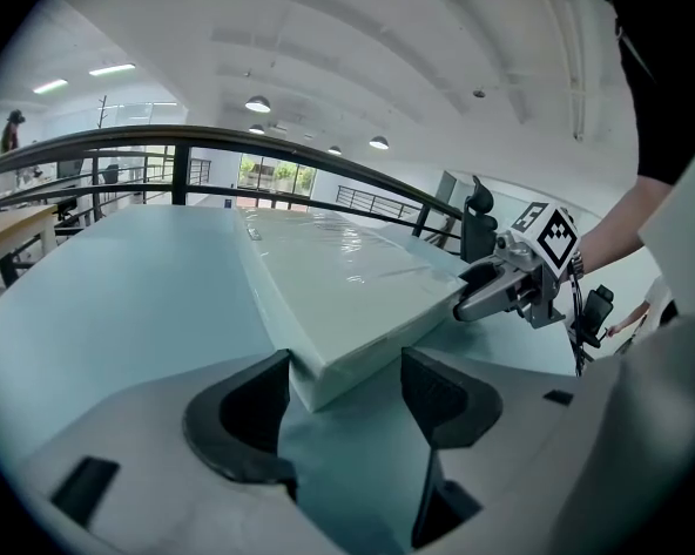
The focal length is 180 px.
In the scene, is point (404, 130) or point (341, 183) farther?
point (341, 183)

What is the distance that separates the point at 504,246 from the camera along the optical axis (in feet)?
0.650

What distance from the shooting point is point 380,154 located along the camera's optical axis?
516.5cm

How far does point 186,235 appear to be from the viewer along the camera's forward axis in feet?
0.850

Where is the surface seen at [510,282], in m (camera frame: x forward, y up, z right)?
(0.160, -0.008, 0.185)

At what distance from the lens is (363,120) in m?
4.326

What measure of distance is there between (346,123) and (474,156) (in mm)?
4192

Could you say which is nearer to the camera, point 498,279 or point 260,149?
point 498,279

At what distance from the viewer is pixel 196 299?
155mm

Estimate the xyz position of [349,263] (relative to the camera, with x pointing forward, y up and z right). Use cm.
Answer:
(15.9, 1.3, 0.2)

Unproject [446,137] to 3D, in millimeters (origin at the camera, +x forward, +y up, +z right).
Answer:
(3379, 3531, 2544)

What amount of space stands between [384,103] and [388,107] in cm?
15.8

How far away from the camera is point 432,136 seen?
3675 millimetres

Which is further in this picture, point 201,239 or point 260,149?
point 260,149

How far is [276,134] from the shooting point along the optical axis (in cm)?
474.6

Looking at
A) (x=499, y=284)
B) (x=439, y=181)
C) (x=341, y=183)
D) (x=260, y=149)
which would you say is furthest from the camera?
(x=341, y=183)

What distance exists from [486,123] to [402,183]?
428.3 centimetres

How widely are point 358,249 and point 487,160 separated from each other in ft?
15.441

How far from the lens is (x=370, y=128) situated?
473.7cm

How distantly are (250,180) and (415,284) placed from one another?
7.965 metres

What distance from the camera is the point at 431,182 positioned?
424.5 cm

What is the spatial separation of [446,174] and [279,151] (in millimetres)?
5268

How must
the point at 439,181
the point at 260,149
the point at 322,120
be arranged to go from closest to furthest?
the point at 260,149 < the point at 439,181 < the point at 322,120
